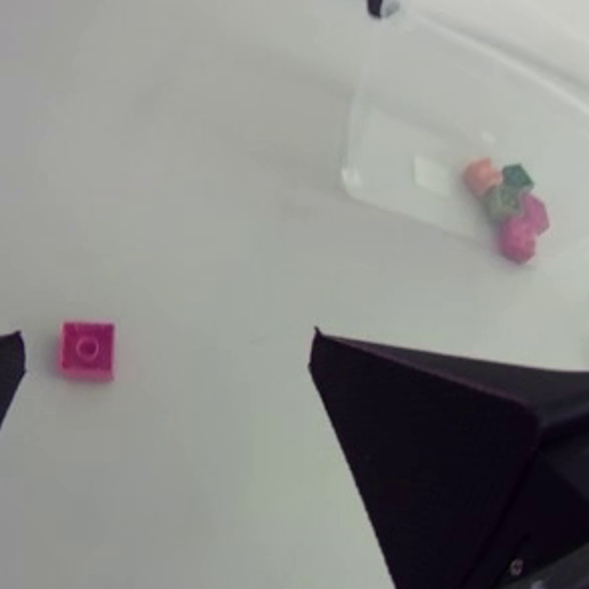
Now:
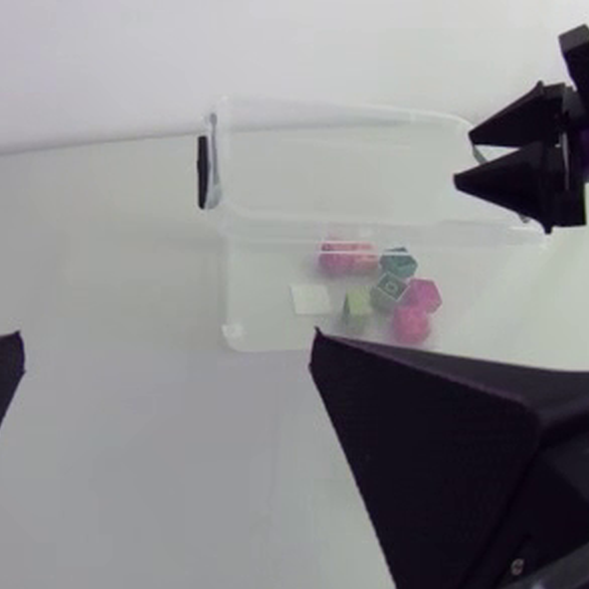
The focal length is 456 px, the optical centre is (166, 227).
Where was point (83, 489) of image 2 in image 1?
[160, 297]
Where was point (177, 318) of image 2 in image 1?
[297, 150]
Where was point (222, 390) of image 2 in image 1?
[331, 234]
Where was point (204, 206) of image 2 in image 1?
[377, 16]
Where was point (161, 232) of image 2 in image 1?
[292, 68]
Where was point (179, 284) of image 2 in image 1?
[304, 119]
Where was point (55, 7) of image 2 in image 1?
out of view
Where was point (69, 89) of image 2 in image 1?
out of view
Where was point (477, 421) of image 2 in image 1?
on the gripper
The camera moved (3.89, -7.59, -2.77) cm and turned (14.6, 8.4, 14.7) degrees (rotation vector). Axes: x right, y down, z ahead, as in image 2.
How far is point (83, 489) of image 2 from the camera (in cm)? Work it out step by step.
Match in image 1: (160, 297)
Lens distortion: too large to triangulate
Estimated depth: about 30.6 cm
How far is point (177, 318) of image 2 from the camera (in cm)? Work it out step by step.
Match in image 1: (297, 150)
Lens distortion: too large to triangulate
Estimated depth: about 43.9 cm
